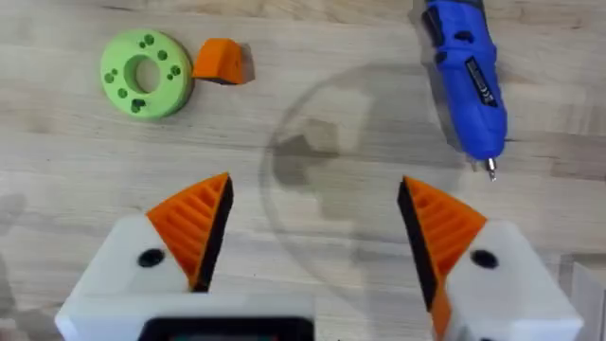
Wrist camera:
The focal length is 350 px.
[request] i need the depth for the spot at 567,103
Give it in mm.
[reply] Approximately 351 millimetres.
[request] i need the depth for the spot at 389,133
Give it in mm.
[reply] Approximately 365 millimetres.
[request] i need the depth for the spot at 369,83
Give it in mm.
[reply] Approximately 357 millimetres.
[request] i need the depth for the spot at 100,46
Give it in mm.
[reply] Approximately 365 millimetres.
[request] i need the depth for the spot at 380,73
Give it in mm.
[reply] Approximately 355 millimetres.
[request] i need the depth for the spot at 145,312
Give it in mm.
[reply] Approximately 97 millimetres.
